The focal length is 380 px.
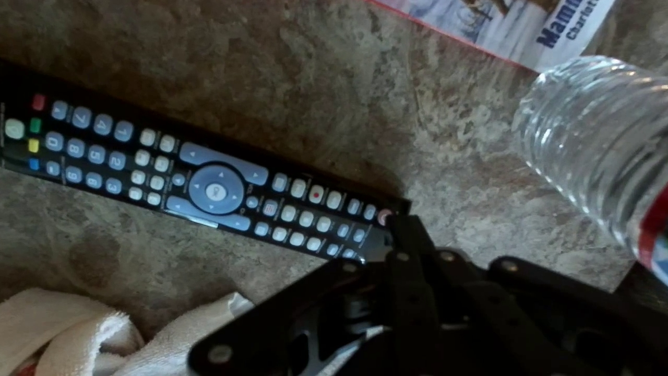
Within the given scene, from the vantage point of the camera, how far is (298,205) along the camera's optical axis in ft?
0.61

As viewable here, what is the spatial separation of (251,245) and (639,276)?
0.27 m

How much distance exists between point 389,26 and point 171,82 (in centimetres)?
10.7

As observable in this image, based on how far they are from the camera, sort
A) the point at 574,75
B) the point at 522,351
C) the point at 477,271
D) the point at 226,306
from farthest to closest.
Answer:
the point at 226,306 > the point at 574,75 > the point at 477,271 > the point at 522,351

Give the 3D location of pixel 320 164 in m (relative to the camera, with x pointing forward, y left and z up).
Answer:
(0.211, 0.009, 0.014)

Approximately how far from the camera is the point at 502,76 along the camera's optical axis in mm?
199

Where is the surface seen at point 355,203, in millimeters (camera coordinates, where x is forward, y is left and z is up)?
(190, -9, -6)

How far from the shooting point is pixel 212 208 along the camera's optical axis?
7.01 inches

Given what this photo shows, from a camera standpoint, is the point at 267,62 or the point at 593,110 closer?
the point at 593,110

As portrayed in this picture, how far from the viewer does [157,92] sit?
0.18m

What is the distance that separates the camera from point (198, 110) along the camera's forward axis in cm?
19.1

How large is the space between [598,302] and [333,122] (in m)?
0.14

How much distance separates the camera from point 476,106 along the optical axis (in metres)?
0.20

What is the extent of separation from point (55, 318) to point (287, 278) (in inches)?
5.04

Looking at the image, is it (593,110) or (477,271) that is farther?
(593,110)

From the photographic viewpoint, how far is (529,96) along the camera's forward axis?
0.636ft

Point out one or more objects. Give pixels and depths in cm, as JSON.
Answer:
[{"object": "remote", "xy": [215, 191], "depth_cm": 17.6}]

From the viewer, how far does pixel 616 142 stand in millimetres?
140
